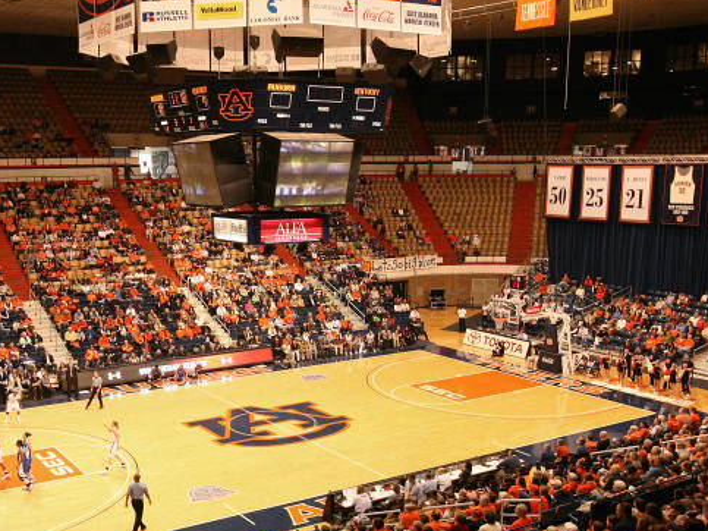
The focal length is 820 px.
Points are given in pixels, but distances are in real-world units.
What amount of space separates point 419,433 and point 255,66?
35.8ft

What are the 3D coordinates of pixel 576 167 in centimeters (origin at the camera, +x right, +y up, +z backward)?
(1004, 435, -3760)

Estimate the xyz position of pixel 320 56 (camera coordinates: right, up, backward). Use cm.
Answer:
(-70, 422, -1687)

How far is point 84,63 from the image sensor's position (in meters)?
44.3

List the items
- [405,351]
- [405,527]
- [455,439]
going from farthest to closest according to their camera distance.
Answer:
[405,351]
[455,439]
[405,527]

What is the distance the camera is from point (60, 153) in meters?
40.9

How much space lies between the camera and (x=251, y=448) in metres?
21.3

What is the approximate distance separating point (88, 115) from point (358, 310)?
1878cm

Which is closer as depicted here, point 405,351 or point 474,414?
point 474,414

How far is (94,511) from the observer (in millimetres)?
17103

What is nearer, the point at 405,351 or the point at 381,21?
the point at 381,21

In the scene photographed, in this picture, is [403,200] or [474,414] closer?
[474,414]

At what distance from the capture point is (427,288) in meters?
44.1

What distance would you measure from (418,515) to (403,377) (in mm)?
16067

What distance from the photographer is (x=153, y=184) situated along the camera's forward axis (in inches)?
1624

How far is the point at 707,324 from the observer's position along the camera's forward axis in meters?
30.7

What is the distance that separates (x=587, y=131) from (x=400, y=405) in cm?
2940

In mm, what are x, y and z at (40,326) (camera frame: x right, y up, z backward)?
(-11945, -2326, -30539)

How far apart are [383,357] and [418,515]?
19.8 m

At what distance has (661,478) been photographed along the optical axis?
13.1 metres

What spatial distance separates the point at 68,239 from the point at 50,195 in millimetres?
3487

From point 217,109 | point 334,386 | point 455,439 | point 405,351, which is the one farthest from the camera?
point 405,351

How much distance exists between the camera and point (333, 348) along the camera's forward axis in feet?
108
